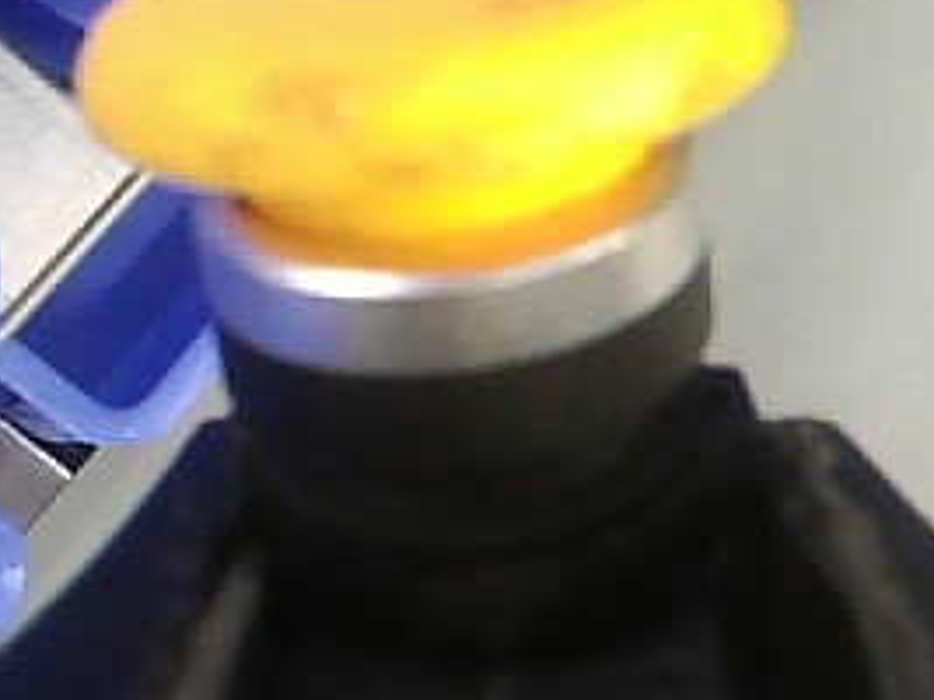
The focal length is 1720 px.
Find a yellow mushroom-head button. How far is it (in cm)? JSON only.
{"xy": [435, 68], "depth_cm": 9.2}
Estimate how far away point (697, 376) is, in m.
0.11
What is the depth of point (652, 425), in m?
0.10
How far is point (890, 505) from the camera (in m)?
0.10
